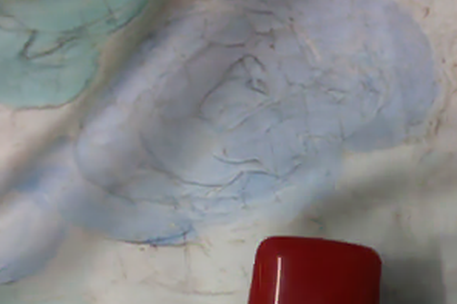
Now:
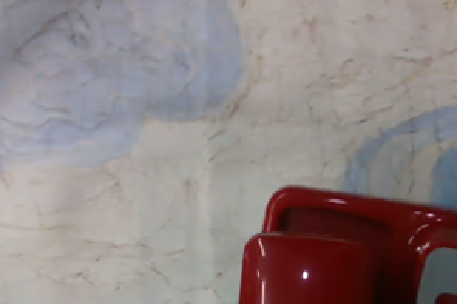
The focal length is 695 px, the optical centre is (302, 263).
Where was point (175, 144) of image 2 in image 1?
[378, 174]
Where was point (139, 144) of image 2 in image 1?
[339, 181]
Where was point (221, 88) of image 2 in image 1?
[419, 105]
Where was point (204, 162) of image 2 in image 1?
[413, 189]
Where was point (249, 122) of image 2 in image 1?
[456, 136]
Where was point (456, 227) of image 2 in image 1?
out of view
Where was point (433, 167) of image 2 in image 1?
out of view
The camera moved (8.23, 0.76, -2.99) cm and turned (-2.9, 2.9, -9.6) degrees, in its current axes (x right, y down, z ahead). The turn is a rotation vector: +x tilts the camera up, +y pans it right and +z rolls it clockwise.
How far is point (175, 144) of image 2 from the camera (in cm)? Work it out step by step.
Match in image 1: (378, 174)
Lens distortion: small
With the camera's turn undone = (378, 174) rotated by (2.9, -2.9, 9.6) degrees = (360, 150)
Disparity in x = 360 - 175 = 185 px
Pixels from centre = 360 - 302 = 58 px
Depth = (focal length × move right - pixels from centre × move ahead) / disparity = (695 × 8.23 - 58 × (-2.99)) / 185 = (5719.85 - (-173.42)) / 185 = 5893.27 / 185 = 31.9 cm
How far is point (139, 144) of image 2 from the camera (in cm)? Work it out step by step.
Match in image 1: (339, 181)
Lens distortion: small
With the camera's turn undone = (339, 181) rotated by (2.9, -2.9, 9.6) degrees = (320, 150)
Disparity in x = 320 - 139 = 181 px
Pixels from centre = 320 - 302 = 18 px
Depth = (focal length × move right - pixels from centre × move ahead) / disparity = (695 × 8.23 - 18 × (-2.99)) / 181 = (5719.85 - (-53.82)) / 181 = 5773.67 / 181 = 31.9 cm
